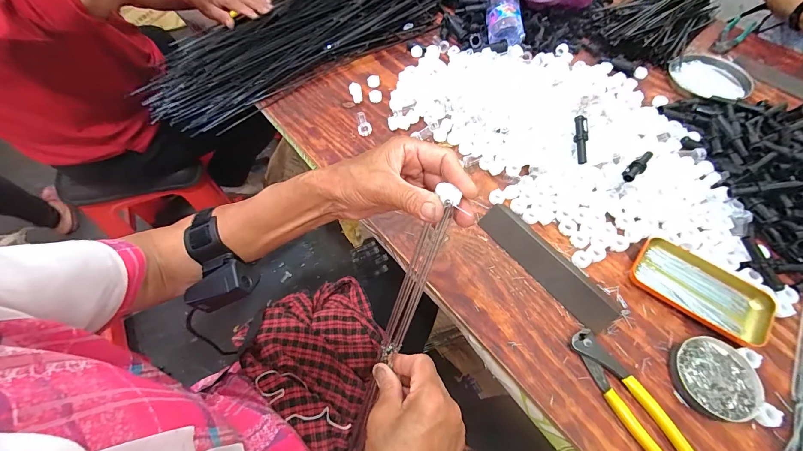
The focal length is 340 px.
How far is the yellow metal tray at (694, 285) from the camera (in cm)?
41.4
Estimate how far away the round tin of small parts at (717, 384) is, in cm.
36.8
